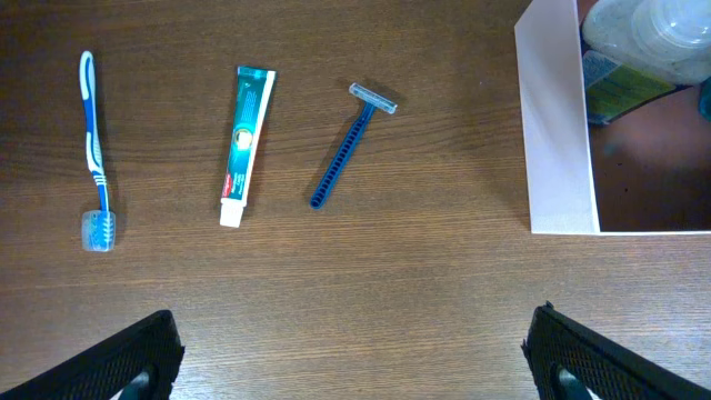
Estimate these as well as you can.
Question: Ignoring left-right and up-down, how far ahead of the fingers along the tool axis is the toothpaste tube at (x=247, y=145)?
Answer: 23.0 cm

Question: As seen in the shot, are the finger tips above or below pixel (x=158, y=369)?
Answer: above

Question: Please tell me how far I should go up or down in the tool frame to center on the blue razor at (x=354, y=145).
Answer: down 2.4 cm

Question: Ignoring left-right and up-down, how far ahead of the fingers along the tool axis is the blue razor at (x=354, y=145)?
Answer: 23.7 cm

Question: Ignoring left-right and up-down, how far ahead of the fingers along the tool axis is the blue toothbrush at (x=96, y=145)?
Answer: 24.4 cm

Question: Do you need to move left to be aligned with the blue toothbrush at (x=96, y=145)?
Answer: yep

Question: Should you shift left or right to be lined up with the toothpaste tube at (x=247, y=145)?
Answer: left

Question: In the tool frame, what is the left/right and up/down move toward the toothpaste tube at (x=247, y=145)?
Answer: left 9.3 cm and down 2.2 cm

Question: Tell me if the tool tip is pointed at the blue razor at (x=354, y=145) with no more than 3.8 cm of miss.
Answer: yep

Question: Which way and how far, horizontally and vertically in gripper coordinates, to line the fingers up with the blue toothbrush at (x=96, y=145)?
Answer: left 23.7 cm and down 2.6 cm

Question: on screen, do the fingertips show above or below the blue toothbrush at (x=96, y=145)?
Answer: below

